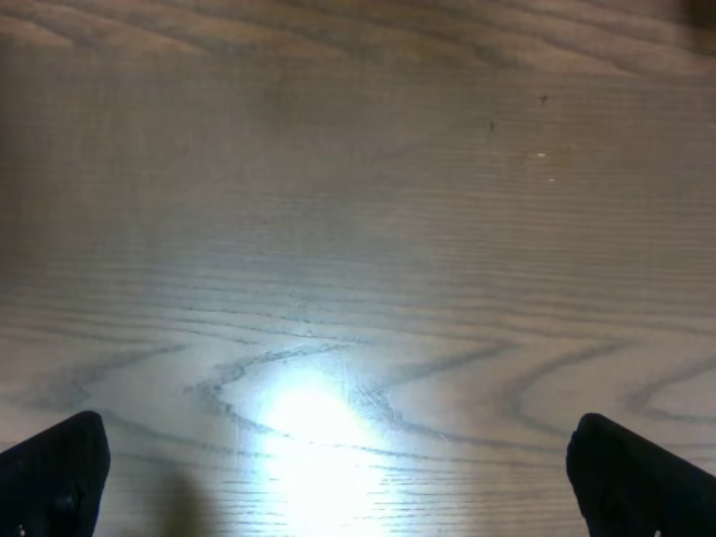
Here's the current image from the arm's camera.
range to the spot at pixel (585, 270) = 13.2 inches
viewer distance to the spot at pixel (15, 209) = 11.4 inches
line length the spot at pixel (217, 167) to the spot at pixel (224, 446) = 7.4 inches
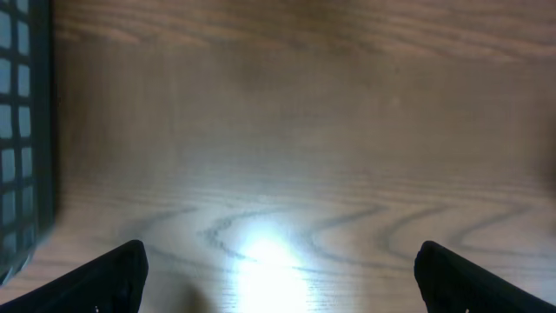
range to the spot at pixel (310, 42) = 12.5 inches
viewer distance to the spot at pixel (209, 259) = 13.1 inches
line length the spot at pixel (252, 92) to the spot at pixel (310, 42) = 3.4 inches
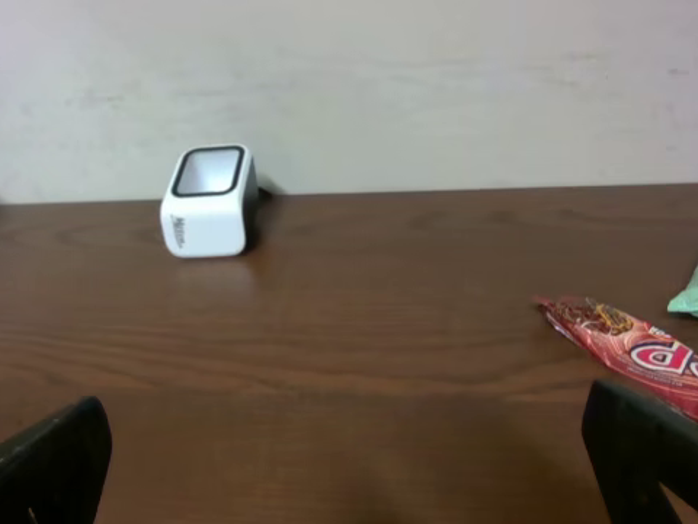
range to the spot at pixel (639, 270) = 16.8 inches
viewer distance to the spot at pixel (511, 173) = 23.3 inches
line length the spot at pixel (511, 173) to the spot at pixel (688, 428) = 21.8 inches
